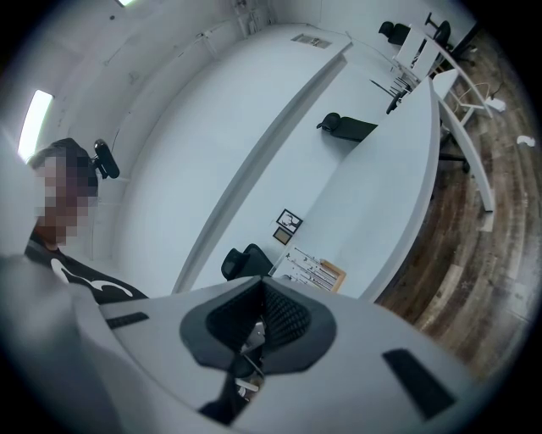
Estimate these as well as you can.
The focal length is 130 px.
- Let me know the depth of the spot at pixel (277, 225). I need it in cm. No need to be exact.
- ~112 cm
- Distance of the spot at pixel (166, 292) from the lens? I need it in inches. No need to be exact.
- ~48 in
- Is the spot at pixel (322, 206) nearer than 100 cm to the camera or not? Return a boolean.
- true
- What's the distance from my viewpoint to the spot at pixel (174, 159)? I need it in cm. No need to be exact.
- ~111 cm
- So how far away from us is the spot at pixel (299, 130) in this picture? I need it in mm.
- ~1063 mm
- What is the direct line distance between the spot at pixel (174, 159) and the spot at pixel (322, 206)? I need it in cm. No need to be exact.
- ~149 cm
